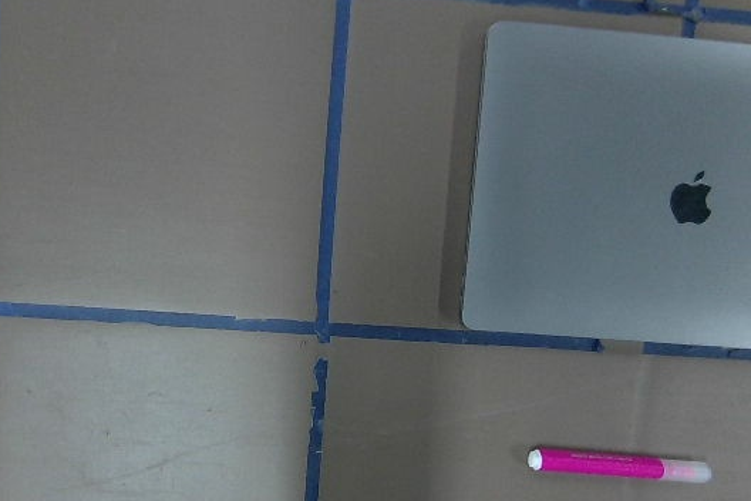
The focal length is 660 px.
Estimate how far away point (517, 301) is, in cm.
47.1
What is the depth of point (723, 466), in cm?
49.6
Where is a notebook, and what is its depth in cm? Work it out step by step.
Position in the image: (610, 209)
Endpoints: (605, 338), (626, 33)
Size in pixels = √((626 − 605)² + (338 − 33)²) = 306 px
Actual size ≈ 21.2 cm
Distance = focal length × actual size ÷ size in pixels = 660 × 21.2 ÷ 306 = 45.7 cm
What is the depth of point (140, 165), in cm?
46.3
